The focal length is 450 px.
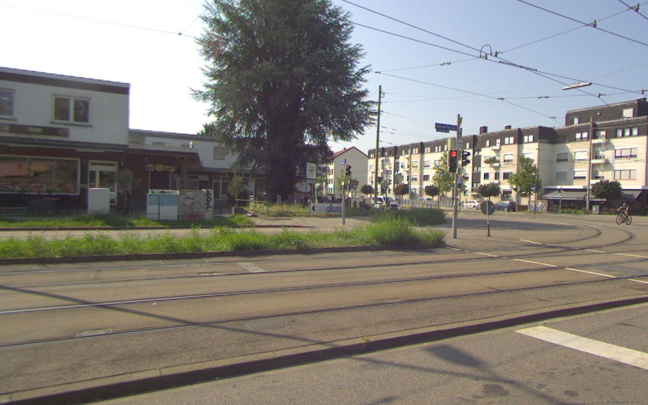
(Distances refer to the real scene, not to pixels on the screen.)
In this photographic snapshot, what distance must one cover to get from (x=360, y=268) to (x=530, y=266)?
13.0ft

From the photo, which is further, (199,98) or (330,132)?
(199,98)

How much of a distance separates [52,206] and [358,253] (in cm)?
1798

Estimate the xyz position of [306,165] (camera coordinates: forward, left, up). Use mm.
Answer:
(36378, 1353, 2826)

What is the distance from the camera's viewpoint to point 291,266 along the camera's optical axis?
9307mm

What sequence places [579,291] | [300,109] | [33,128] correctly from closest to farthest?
1. [579,291]
2. [33,128]
3. [300,109]

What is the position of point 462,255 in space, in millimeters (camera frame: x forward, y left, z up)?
(11682, -3631, -1344)

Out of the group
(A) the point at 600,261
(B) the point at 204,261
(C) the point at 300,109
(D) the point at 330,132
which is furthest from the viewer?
(D) the point at 330,132

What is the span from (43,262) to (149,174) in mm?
21335

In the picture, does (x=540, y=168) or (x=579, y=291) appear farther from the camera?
(x=540, y=168)

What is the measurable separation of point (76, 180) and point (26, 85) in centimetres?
543

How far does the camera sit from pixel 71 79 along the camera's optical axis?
24.6 m

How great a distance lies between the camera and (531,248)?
1345 centimetres

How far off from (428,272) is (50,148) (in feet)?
80.9

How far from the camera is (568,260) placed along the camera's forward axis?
1112 centimetres

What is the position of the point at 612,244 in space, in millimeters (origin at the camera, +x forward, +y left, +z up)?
(15203, -10109, -1406)

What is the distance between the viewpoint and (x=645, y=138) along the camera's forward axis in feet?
186

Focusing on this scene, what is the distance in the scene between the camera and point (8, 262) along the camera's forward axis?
8.91m

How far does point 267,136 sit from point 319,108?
590 centimetres

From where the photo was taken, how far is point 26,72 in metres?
23.9

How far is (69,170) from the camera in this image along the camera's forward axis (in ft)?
101

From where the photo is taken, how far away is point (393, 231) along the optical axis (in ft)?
43.5

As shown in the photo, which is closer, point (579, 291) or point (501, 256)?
point (579, 291)
